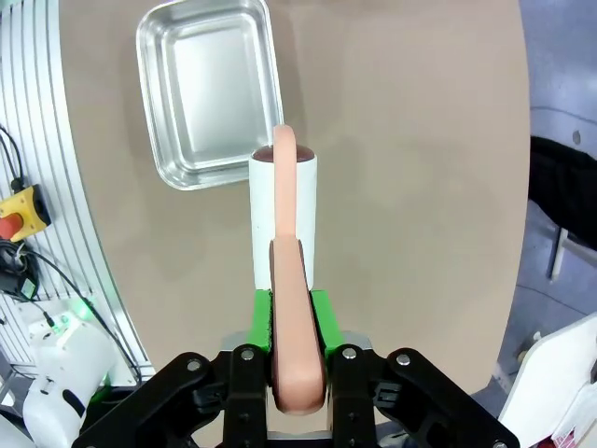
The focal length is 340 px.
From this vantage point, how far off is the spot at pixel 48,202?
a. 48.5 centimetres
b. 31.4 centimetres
a.
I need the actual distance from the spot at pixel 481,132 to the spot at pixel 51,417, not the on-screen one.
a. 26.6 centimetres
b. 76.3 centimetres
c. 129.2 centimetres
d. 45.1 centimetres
b.
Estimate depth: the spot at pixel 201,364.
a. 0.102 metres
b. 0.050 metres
a.
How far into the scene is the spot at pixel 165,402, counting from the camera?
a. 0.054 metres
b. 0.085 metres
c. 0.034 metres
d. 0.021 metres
b.
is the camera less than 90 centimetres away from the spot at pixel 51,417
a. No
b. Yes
b.
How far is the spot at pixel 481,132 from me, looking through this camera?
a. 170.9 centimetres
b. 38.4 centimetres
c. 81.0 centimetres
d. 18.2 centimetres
b.
